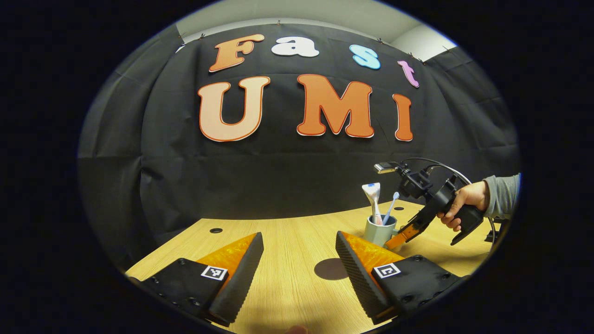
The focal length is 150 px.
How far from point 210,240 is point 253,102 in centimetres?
67.6

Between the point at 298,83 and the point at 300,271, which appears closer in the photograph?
the point at 300,271

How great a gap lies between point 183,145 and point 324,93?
2.375 ft

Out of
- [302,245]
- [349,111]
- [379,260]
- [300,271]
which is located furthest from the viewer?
[349,111]

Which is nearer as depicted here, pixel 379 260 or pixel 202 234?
pixel 379 260

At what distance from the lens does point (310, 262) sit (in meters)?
0.365

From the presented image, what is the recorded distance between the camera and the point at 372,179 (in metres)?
0.734

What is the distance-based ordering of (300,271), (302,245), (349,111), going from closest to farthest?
(300,271), (302,245), (349,111)

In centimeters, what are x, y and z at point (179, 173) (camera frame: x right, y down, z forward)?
(-56.1, 2.0, 54.6)

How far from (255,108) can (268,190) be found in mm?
415

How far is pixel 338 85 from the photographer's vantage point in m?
0.613

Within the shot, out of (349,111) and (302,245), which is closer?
(302,245)

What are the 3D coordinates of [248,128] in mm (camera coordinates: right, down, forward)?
(-201, -197, 577)

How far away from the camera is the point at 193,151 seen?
1.824 feet

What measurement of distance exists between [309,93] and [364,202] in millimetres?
701

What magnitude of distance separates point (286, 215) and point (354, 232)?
330 mm

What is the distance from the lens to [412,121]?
73.8 centimetres

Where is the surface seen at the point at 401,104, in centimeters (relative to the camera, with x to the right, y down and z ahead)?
(68.6, -49.2, 70.4)

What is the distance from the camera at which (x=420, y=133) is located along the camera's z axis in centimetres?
76.4

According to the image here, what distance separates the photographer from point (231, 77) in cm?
52.6

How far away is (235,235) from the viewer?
0.524 metres

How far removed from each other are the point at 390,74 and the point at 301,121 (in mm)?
812

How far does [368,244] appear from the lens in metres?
0.103
